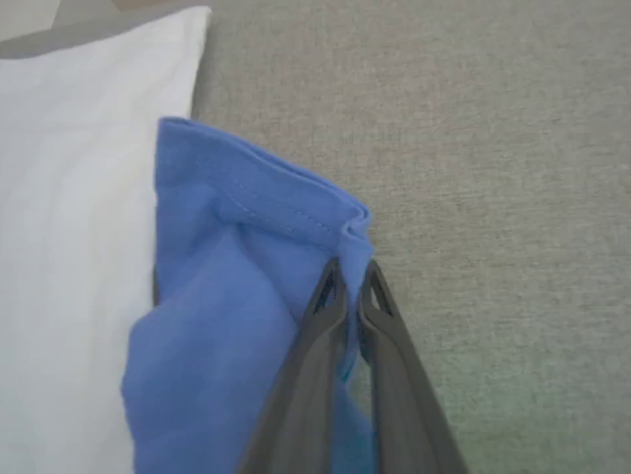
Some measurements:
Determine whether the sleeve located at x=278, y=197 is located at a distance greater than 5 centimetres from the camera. yes
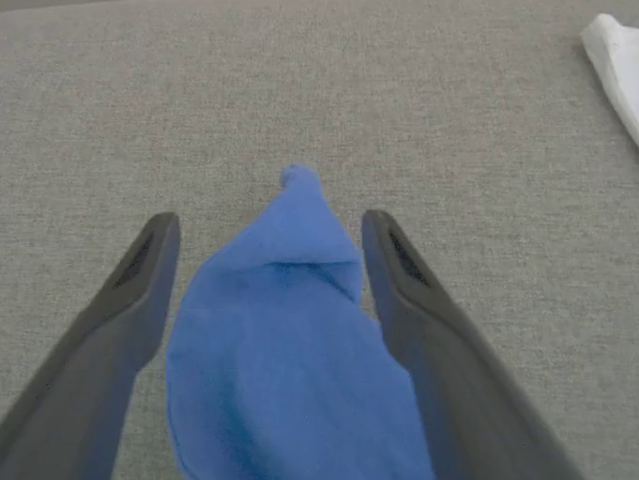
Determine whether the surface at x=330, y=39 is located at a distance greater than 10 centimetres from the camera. yes
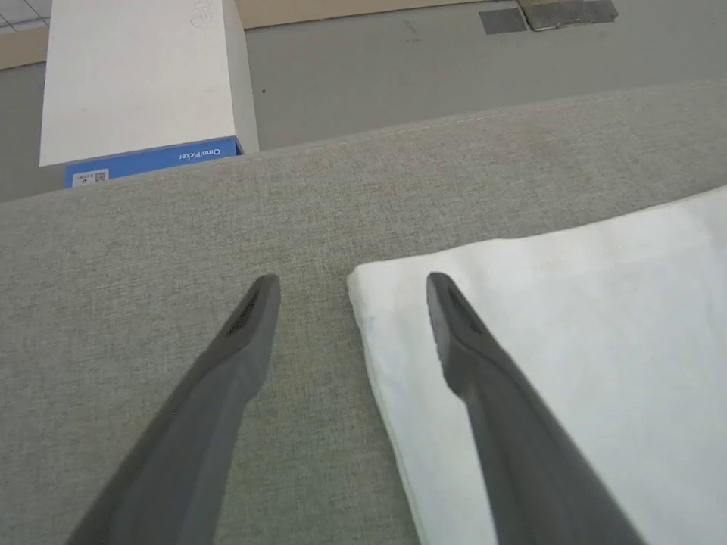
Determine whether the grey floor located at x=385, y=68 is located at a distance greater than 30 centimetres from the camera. yes
